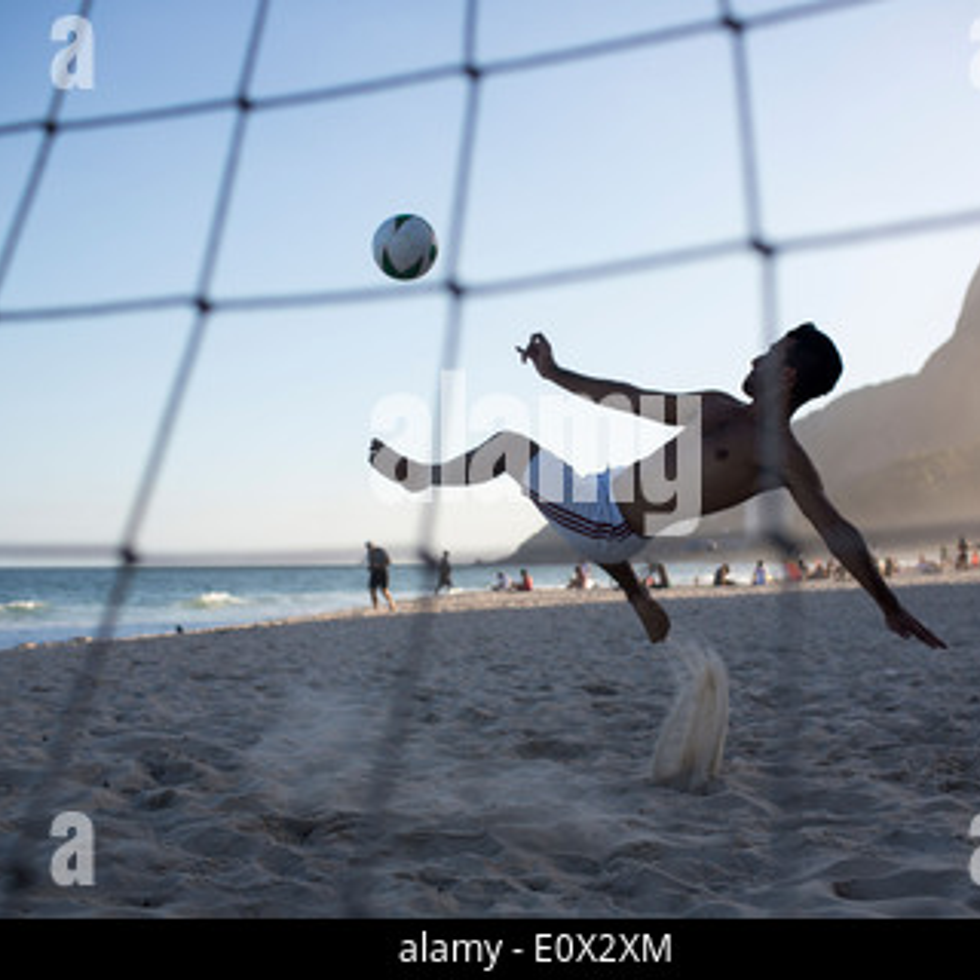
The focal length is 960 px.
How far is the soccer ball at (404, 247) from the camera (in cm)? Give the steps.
Edge pixels: (404, 213), (404, 281)
Physical size ≈ 24.7 cm
Size in the image = 281 − 213 = 68 px
Distance from the camera = focal length × physical size ÷ size in the image = 960 × 24.7 ÷ 68 = 348.7 cm
